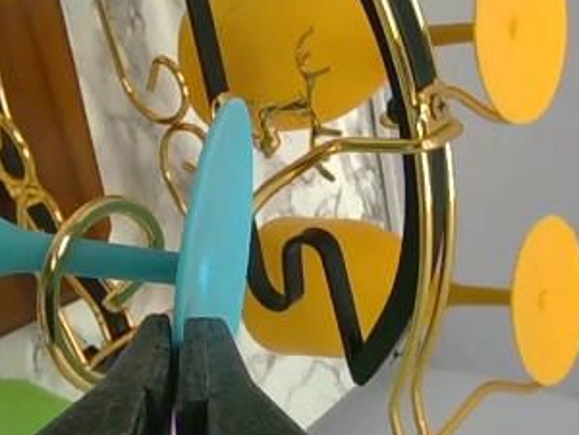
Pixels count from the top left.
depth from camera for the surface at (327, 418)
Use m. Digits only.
0.70
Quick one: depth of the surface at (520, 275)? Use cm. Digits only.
34
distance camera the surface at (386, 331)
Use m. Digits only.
0.27
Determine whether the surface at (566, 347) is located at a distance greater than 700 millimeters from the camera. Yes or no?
No.
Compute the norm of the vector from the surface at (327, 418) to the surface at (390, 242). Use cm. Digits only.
34
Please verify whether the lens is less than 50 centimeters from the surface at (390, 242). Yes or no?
Yes.
